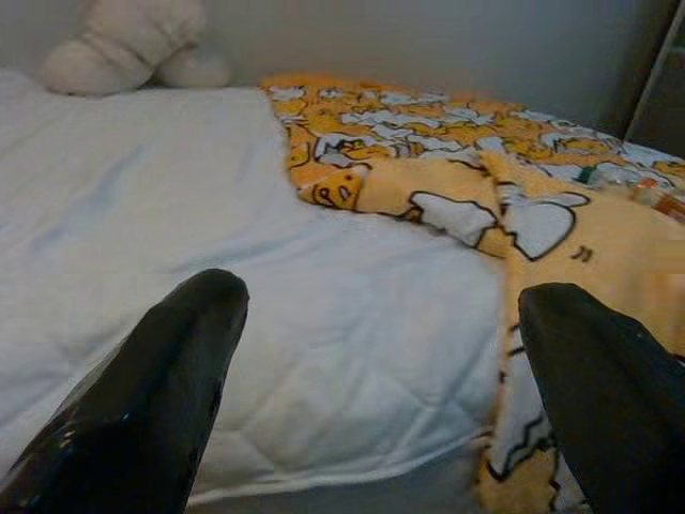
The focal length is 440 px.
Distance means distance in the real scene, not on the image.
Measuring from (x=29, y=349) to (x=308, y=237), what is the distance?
28.9 centimetres

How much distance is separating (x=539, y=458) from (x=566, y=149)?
0.726 m

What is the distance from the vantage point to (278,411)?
355mm

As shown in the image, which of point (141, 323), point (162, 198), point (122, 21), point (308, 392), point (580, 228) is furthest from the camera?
point (122, 21)

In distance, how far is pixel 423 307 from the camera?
427 millimetres

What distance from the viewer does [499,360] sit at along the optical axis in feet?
1.317

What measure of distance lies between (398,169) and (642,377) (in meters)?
0.554

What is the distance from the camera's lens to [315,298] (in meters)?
0.427

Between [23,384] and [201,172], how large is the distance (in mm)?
418

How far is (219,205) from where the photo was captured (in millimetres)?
588

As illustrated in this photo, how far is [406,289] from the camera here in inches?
17.56

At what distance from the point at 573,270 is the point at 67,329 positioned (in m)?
0.470

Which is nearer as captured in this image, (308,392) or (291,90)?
(308,392)

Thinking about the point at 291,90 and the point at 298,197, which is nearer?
the point at 298,197

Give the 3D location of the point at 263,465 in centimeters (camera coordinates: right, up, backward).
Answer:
(-6.5, -16.5, -34.9)

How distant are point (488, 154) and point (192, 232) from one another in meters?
0.425

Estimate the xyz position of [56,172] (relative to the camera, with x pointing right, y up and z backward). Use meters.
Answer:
(-0.432, 0.127, -0.652)

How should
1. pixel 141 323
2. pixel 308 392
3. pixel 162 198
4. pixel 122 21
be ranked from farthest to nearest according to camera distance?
pixel 122 21 → pixel 162 198 → pixel 308 392 → pixel 141 323

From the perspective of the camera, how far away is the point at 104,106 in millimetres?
988

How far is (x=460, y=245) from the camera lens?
20.25 inches

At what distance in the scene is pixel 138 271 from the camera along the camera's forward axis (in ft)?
1.440

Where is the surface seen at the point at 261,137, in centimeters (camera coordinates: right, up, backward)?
(-16.5, 23.5, -86.0)
